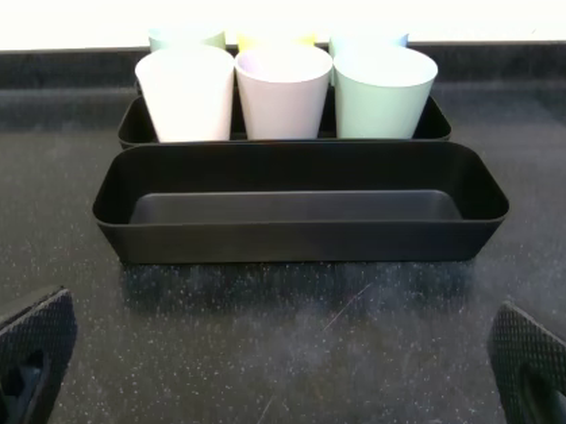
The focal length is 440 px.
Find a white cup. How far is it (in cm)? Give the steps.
Position in the image: (183, 74)
Opposite edges: (143, 93), (231, 93)
Size in pixels = 231 - 143 = 88 px
Real size ≈ 6.8 cm
Depth = focal length * real size / size in pixels = 440 * 6.8 / 88 = 34.0 cm
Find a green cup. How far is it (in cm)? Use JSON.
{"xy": [366, 68], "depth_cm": 35.3}
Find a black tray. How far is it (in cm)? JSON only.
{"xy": [330, 200], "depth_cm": 34.1}
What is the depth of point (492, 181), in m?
0.290
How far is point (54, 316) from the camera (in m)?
0.089
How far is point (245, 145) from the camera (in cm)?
32.7
